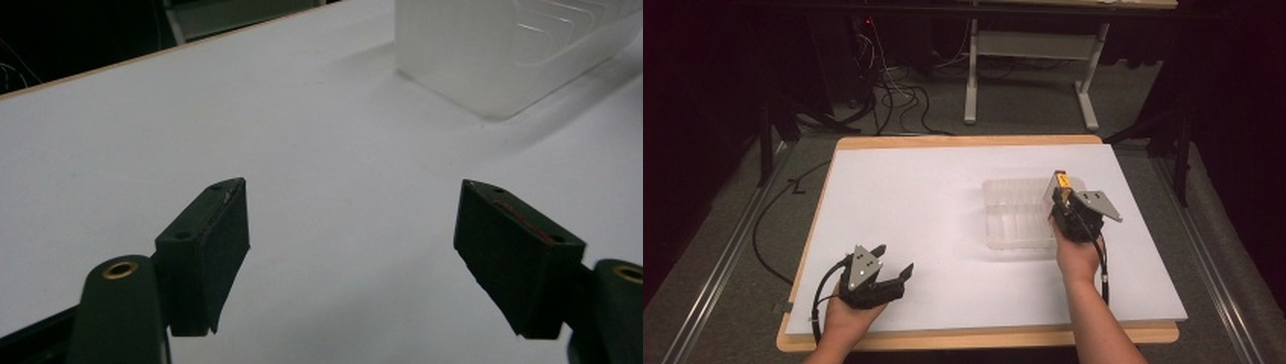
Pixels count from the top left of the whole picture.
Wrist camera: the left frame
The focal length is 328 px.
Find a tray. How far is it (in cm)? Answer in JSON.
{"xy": [507, 51], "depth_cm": 21.9}
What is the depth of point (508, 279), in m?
0.077
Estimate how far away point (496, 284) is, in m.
0.081
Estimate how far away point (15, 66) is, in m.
1.352
